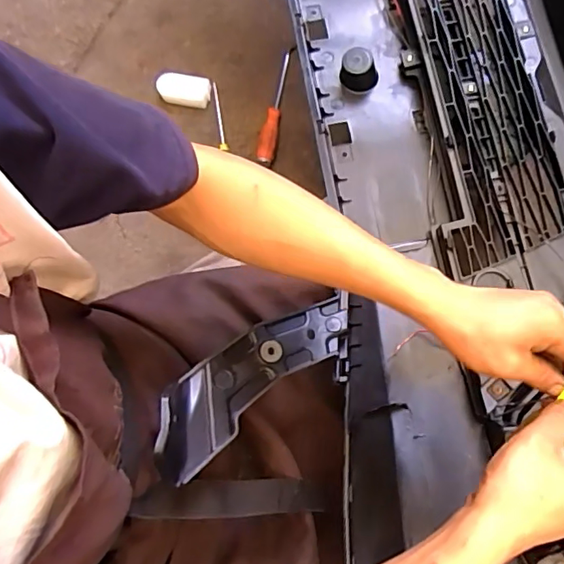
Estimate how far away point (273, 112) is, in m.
0.99
